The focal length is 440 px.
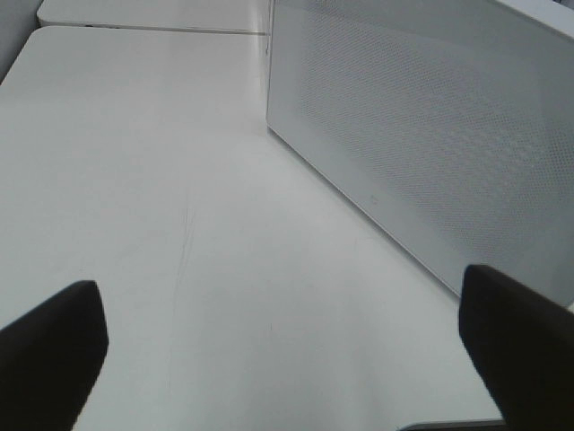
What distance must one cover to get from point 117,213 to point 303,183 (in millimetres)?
208

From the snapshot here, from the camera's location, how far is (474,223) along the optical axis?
0.369 metres

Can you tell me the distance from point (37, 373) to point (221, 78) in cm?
59.1

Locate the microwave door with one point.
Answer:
(430, 125)

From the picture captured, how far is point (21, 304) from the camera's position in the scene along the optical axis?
40.1cm

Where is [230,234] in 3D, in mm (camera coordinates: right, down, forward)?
(-57, 41, 466)

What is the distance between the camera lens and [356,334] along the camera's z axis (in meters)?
0.404

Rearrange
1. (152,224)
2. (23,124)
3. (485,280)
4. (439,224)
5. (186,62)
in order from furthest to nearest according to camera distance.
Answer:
1. (186,62)
2. (23,124)
3. (152,224)
4. (439,224)
5. (485,280)

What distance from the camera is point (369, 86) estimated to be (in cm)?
39.1

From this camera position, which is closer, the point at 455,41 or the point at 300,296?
the point at 455,41

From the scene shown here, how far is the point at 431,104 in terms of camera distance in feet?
1.144

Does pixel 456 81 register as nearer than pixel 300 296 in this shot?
Yes

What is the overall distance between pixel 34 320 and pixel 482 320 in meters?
0.103

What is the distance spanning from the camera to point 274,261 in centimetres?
44.8

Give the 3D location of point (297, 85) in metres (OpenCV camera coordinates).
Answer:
(0.013, -0.117, 0.472)

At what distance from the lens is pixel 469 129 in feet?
1.091

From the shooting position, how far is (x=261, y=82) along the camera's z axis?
2.115 ft

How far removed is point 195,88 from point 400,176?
0.340m
